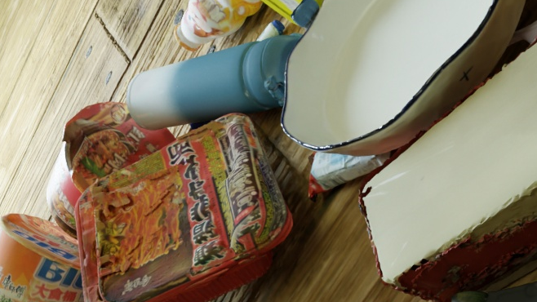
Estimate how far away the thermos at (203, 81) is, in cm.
71.2
